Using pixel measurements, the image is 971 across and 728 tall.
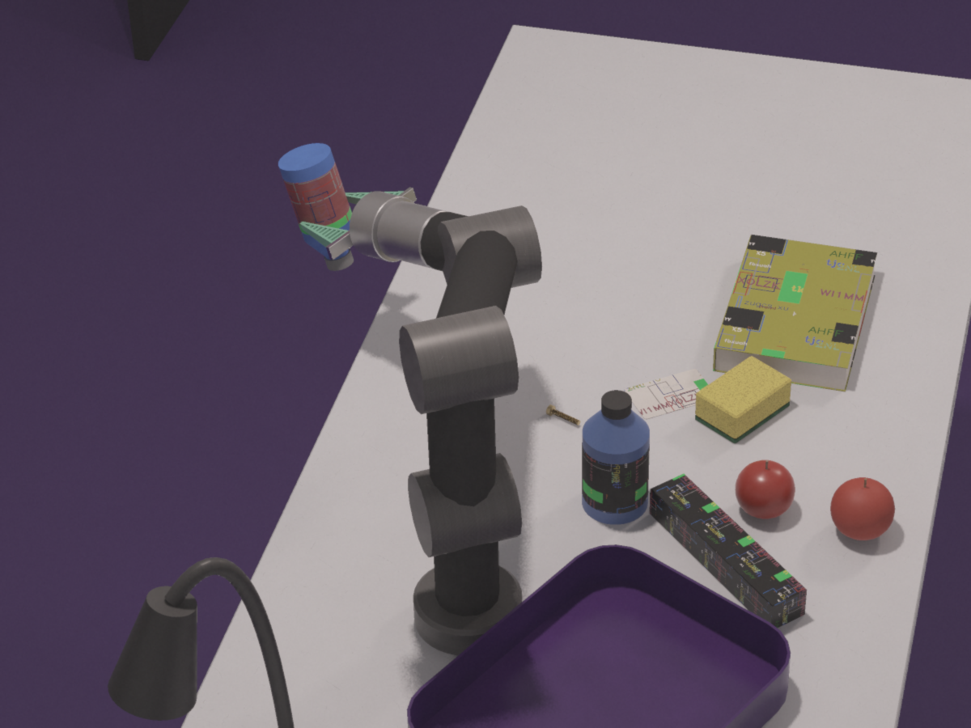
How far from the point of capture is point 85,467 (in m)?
4.003

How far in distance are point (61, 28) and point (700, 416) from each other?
2.767m

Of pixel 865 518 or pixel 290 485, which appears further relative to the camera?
pixel 290 485

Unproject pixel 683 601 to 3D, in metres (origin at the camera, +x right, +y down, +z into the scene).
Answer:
(0.189, 0.227, 2.381)

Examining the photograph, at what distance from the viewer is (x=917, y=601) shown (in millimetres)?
2400

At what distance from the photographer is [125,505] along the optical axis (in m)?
3.931

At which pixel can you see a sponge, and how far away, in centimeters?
(743, 399), 257.8 centimeters

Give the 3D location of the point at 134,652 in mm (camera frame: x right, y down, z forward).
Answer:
(-275, 226, 1951)

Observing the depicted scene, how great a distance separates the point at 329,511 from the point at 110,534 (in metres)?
1.437

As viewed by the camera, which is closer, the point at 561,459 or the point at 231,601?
the point at 561,459

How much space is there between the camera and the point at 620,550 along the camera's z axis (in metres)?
2.397

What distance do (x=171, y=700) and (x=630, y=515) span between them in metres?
0.666

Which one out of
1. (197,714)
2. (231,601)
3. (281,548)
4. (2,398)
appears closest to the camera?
(197,714)

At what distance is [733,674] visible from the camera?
2.326m

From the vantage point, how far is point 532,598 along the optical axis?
2.346m

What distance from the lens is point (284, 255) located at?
4.433 metres

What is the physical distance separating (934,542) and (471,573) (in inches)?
65.88

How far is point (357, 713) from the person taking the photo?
2.301 metres

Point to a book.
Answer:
[797,311]
